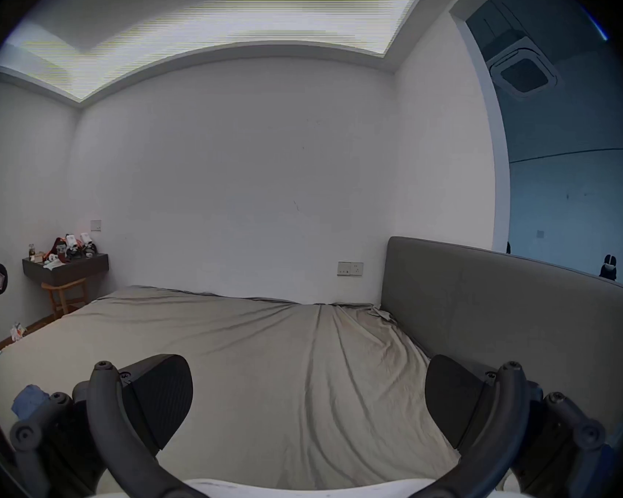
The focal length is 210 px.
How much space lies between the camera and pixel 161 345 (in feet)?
2.201

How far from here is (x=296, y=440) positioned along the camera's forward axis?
1.240 ft

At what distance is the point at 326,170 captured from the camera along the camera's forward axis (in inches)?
51.81

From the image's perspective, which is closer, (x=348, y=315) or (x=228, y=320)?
(x=228, y=320)

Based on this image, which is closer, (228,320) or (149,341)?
(149,341)

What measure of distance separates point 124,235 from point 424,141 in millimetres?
2229

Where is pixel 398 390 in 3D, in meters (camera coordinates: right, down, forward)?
(0.305, 0.485, 0.576)

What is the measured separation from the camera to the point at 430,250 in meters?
0.871

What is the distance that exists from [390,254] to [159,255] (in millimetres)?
1652

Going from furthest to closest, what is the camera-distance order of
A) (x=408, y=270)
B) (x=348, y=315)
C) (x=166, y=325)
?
(x=348, y=315) → (x=408, y=270) → (x=166, y=325)

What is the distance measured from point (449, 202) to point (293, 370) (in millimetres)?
988

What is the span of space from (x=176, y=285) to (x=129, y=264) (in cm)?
50.4

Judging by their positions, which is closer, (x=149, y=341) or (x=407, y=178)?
(x=149, y=341)

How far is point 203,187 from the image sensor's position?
1263mm

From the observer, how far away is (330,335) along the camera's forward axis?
97.3 centimetres

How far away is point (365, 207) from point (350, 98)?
83.6 centimetres

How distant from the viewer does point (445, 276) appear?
74.3 centimetres

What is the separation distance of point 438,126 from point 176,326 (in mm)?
1699

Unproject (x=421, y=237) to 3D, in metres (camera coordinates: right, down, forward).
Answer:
(0.613, -0.072, 1.067)

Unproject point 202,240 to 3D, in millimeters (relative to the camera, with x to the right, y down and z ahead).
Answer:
(-745, -63, 1306)

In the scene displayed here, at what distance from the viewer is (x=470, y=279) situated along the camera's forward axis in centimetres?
59.2

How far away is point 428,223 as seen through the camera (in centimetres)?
100.3

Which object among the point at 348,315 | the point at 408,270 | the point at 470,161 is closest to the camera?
the point at 470,161
